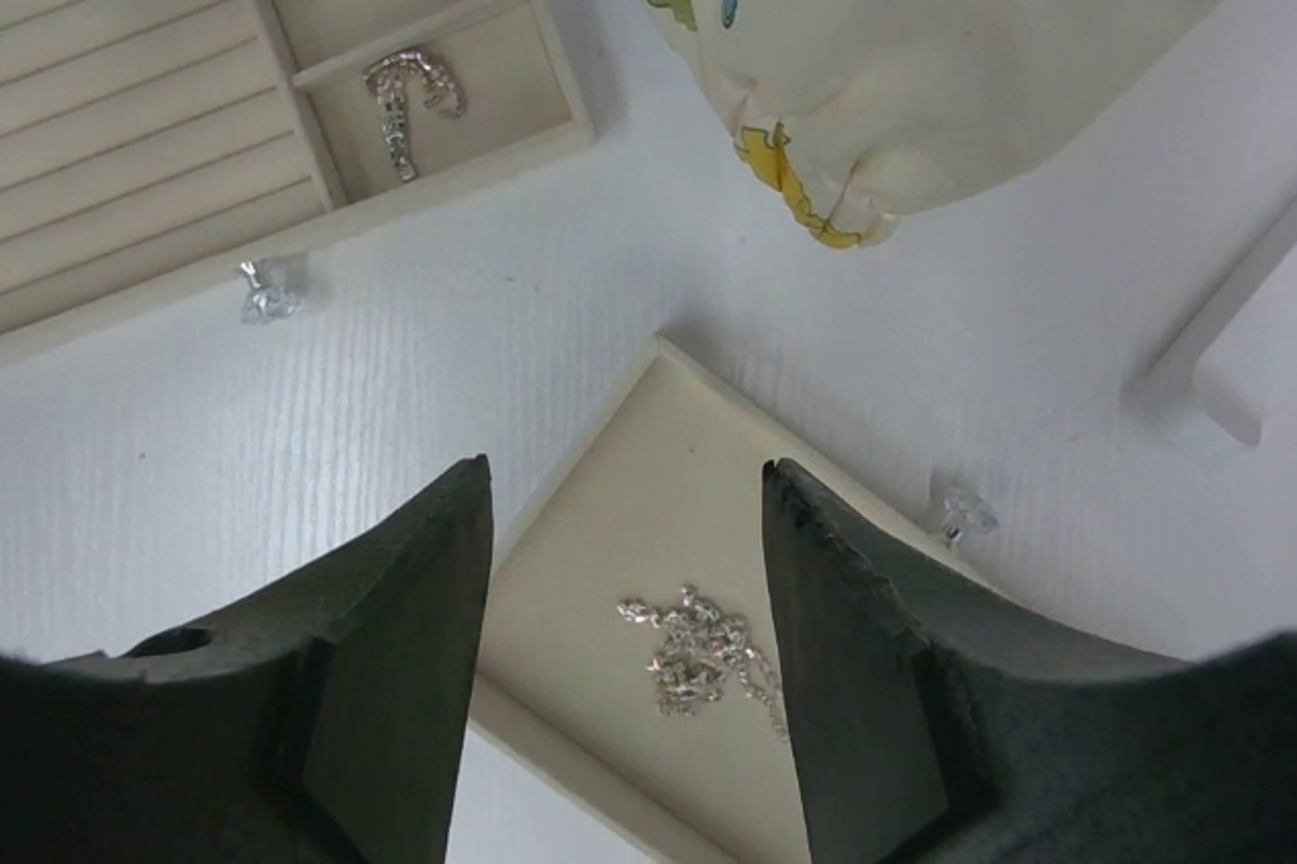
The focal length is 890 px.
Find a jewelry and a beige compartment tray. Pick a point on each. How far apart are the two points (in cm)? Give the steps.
Jewelry: at (705, 654), depth ≈ 29.4 cm
Beige compartment tray: at (640, 525), depth ≈ 29.1 cm
Offset in the image plane ≈ 4.9 cm
Depth offset = 29.4 − 29.1 = 0.3 cm
Straight-line distance = √(offset in the image plane² + depth offset²) = √(4.9² + 0.3²) = 4.9 cm
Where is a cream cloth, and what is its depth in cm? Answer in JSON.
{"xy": [909, 25], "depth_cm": 10.6}
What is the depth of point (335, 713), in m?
0.071
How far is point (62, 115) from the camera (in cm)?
27.3
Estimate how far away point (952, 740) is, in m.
0.061
